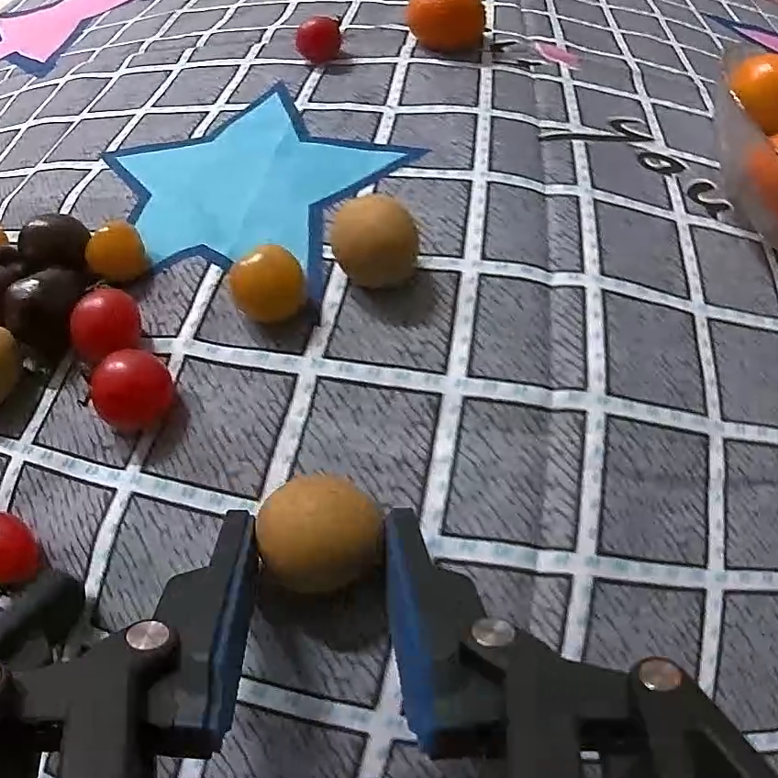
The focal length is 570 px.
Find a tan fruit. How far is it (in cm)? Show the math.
Pixel: (319, 534)
Endpoints: (255, 534), (383, 534)
Apparent span = 383 - 255 = 128 px
Physical span ≈ 2.6 cm
Distance from the camera = focal length * physical span / apparent span = 570 * 2.6 / 128 = 11.6 cm
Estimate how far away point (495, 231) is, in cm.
17.0
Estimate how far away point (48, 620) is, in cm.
11.1
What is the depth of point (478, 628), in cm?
7.9
